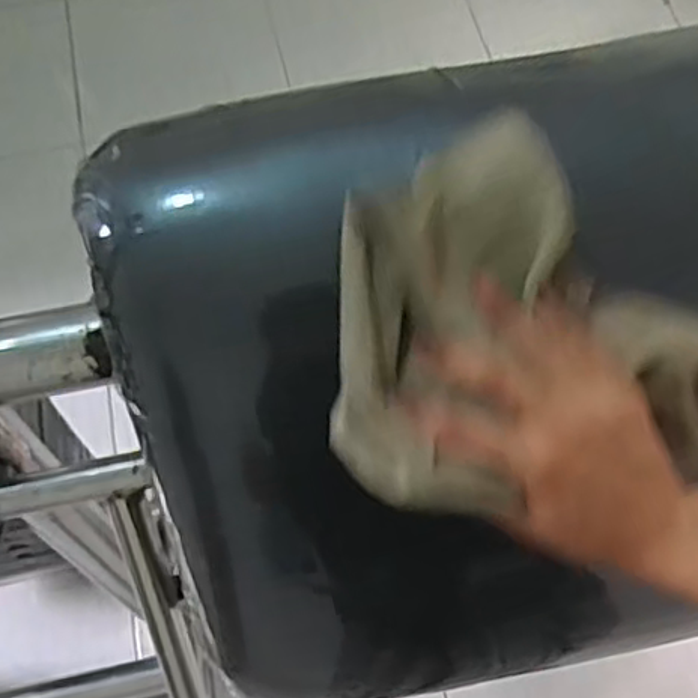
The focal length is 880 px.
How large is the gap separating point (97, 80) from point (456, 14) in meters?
0.691

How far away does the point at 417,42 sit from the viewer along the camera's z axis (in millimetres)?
1676

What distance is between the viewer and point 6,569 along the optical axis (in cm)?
120.5

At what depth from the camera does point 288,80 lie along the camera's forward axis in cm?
167.0

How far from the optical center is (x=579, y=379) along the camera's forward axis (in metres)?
0.398

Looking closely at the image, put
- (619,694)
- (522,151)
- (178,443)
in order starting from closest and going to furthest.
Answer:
(522,151), (178,443), (619,694)

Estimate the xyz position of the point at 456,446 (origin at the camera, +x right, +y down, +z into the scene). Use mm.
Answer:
(47, 43, 385)

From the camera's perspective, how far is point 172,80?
166.8 cm

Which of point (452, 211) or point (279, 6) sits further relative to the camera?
point (279, 6)

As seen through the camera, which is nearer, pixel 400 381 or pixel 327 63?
pixel 400 381

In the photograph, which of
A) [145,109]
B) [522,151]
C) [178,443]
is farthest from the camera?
[145,109]

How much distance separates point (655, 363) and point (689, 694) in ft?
2.926

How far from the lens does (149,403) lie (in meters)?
0.435

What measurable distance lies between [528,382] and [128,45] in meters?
1.502

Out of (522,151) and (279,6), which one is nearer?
(522,151)

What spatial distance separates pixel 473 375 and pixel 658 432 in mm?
96

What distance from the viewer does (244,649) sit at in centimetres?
52.2

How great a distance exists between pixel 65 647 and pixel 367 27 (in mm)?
1212

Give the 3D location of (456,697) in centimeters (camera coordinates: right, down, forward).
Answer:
(14.2, 45.9, 114.3)

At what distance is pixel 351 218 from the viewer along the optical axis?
398 millimetres

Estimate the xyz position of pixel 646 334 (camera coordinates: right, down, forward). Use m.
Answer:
(0.135, -0.006, 0.396)

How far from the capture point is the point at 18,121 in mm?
1876

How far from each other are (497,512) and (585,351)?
0.085 meters
